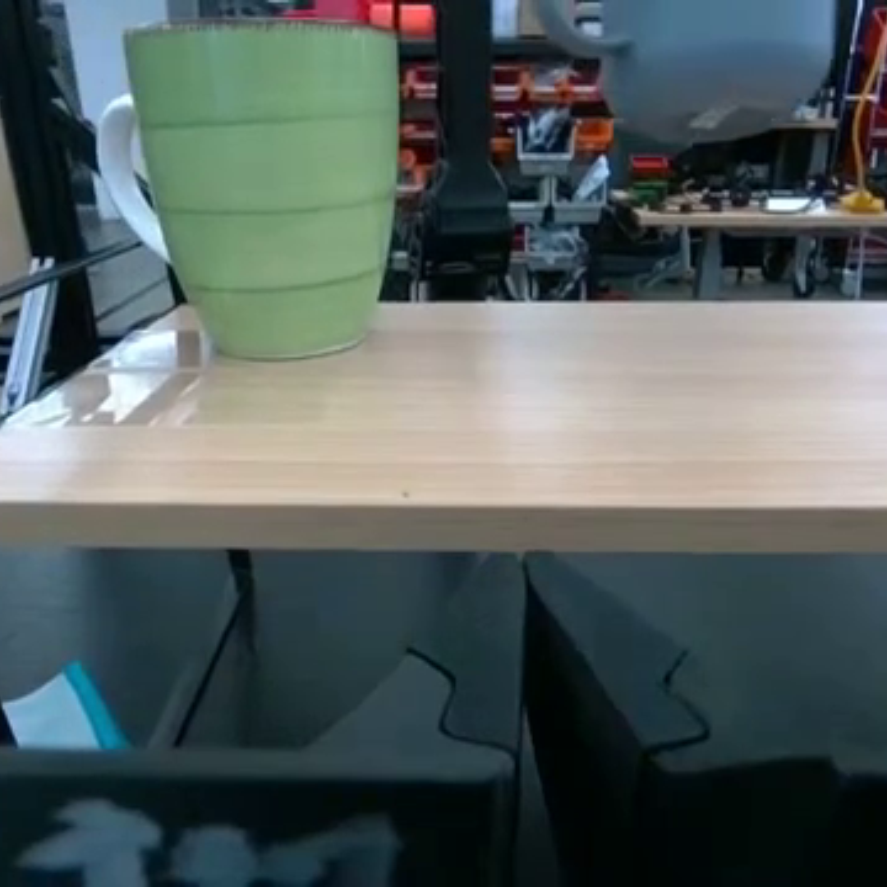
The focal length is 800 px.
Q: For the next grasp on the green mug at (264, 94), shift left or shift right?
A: left
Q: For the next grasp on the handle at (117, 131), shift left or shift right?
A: left
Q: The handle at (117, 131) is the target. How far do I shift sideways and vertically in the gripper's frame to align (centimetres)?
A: left 13.0 centimetres; up 6.2 centimetres
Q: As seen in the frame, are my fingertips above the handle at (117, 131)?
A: no
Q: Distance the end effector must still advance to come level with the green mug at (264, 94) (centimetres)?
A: 16.5 centimetres
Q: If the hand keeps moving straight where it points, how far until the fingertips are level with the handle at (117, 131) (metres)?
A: 0.221 metres
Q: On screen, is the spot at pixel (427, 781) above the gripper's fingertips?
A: no
